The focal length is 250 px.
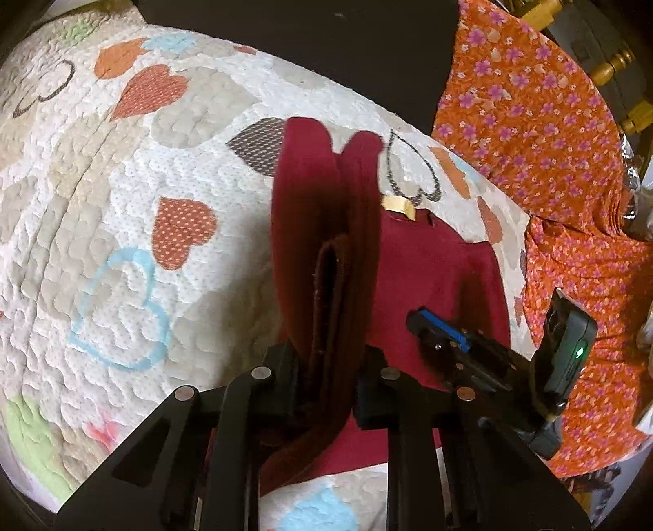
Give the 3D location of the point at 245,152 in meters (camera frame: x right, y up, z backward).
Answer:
(-0.076, 0.111, -0.218)

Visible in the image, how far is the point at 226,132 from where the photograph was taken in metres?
0.213

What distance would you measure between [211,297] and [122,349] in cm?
8.6

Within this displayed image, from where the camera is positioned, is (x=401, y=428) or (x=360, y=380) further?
(x=360, y=380)

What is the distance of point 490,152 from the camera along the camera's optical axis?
1.318 feet

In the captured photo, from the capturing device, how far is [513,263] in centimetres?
40.3

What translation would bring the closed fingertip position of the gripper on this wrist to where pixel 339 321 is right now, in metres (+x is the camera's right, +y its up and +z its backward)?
(0.006, 0.017, 0.046)

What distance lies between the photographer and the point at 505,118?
0.314 meters

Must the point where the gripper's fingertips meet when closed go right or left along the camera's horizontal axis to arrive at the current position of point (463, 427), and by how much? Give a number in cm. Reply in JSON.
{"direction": "right", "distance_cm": 4.0}

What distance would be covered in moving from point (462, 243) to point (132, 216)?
36.3 cm

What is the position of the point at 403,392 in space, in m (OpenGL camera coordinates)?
(0.025, -0.039, -0.069)

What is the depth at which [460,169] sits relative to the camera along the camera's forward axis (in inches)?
15.61

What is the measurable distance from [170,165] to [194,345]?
0.513 feet

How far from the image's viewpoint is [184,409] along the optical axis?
0.058 meters

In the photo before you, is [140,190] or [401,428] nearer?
[401,428]

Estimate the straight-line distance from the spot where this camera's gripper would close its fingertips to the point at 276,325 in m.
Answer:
0.071

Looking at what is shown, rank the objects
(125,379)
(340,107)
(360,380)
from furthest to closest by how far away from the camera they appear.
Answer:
(340,107)
(125,379)
(360,380)

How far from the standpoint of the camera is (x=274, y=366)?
0.274 ft

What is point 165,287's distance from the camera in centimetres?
16.5

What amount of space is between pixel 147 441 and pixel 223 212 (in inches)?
7.26

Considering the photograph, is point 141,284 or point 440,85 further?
point 440,85

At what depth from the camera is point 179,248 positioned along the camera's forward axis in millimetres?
176

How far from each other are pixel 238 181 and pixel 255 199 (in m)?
0.024

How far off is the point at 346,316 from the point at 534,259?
62.9cm

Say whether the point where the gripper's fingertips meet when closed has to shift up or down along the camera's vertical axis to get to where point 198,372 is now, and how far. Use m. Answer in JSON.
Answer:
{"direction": "down", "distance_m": 0.042}

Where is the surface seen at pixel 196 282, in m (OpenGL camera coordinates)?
(-0.097, -0.012, -0.176)

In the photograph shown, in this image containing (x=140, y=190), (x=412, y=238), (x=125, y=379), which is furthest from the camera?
(x=412, y=238)
